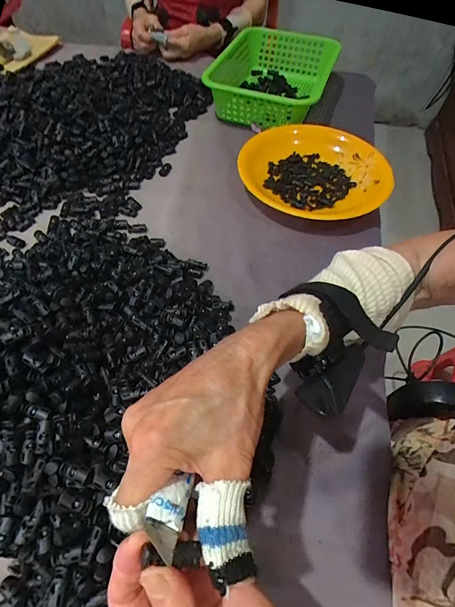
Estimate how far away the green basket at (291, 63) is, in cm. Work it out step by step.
Edges: (201, 78), (328, 78)
Real size ≈ 25.9 cm
Size in pixels = 328 − 201 = 127 px
Focal length ≈ 350 px
Distance = focal length × real size / size in pixels = 350 × 25.9 / 127 = 71.4 cm
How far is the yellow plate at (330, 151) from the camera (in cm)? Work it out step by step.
Edges: (237, 165), (394, 180)
Real size ≈ 26.0 cm
Size in pixels = √((394 − 237)² + (180 − 165)²) = 158 px
Distance = focal length × real size / size in pixels = 350 × 26.0 / 158 = 57.6 cm
